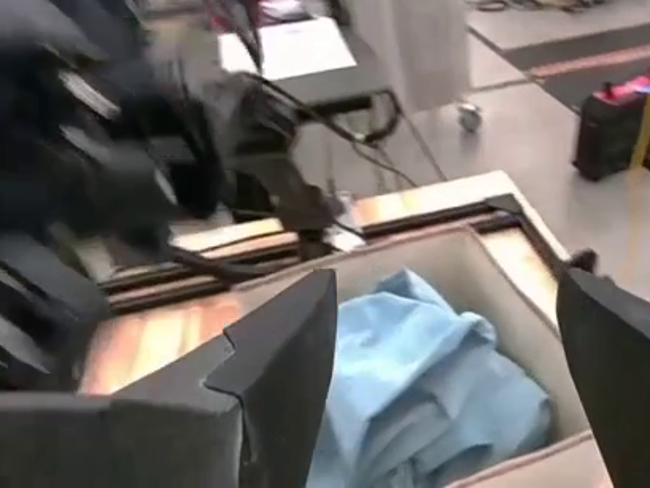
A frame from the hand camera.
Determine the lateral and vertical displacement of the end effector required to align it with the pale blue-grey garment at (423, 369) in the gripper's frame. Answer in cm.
1.2 cm right / 23.0 cm down.
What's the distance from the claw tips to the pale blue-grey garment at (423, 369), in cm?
35.1 cm.
